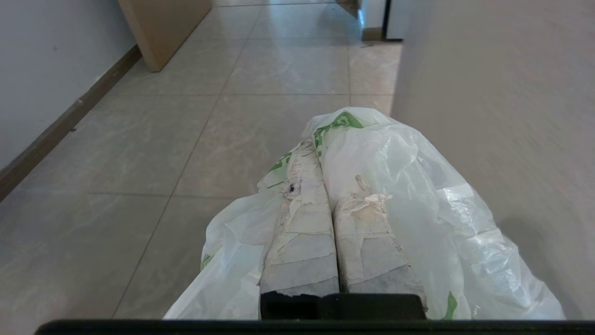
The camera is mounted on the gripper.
lens-to-surface at column 246, row 139 distance: 1199 mm
lens-to-surface at column 234, row 111 distance: 1338 mm
lens-to-surface at column 217, row 160 distance: 1126 mm
